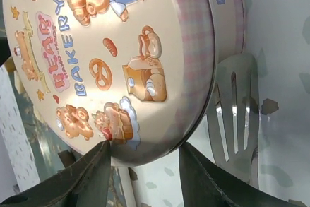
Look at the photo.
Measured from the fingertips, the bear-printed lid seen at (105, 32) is 6 cm away.
